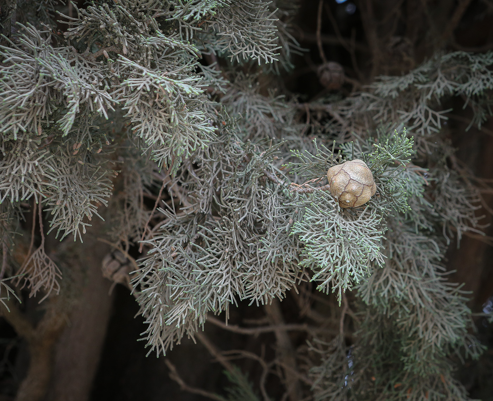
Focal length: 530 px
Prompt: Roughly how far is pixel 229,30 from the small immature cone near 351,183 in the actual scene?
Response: 11.8 centimeters

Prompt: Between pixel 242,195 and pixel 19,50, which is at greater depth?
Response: pixel 242,195

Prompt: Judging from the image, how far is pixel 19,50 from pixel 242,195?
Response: 15.0 centimeters

